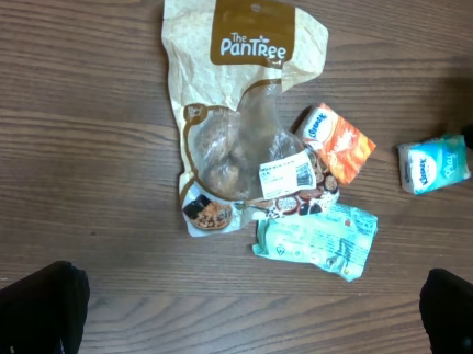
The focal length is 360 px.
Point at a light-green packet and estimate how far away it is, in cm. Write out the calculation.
Pixel: (323, 239)
Endpoints: (265, 220), (369, 249)
Size in pixels = √((369 - 265)² + (249 - 220)²) = 108 px
Actual size ≈ 10.5 cm
Distance = focal length × actual size / size in pixels = 360 × 10.5 / 108 = 35.0 cm
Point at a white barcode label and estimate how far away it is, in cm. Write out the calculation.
Pixel: (286, 174)
Endpoints: (262, 181), (312, 169)
Size in pixels = √((312 - 262)² + (181 - 169)²) = 51 px
Actual size ≈ 4.5 cm
Distance = focal length × actual size / size in pixels = 360 × 4.5 / 51 = 31.8 cm
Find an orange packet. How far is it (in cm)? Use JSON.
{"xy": [342, 146], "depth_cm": 35.1}
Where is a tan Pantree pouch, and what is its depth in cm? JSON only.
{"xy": [245, 43], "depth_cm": 28.6}
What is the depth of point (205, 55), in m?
0.29
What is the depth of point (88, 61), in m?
0.32
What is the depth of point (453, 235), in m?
0.42
